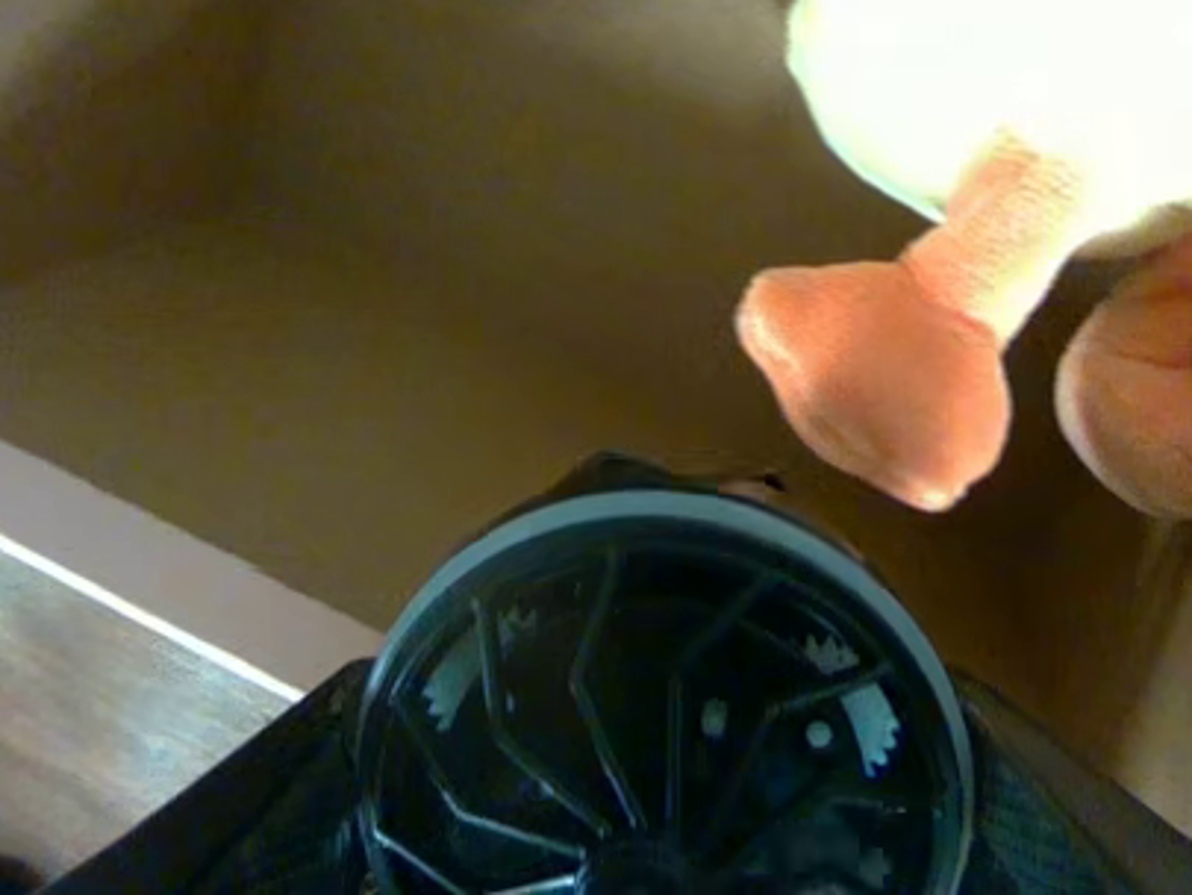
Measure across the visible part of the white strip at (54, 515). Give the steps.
Real size ≈ 1.2 cm
Edge pixels: (30, 562), (73, 479)
Apparent size = √((73 − 30)² + (562 − 479)²) = 93 px
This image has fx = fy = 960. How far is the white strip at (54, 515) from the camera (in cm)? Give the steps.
Depth = focal length × real size ÷ apparent size = 960 × 1.2 ÷ 93 = 12.4 cm
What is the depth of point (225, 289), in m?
0.172
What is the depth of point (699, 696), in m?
0.076
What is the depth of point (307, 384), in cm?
15.9
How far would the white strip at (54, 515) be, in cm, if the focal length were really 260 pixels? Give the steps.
Depth = focal length × real size ÷ apparent size = 260 × 1.2 ÷ 93 = 3.4 cm
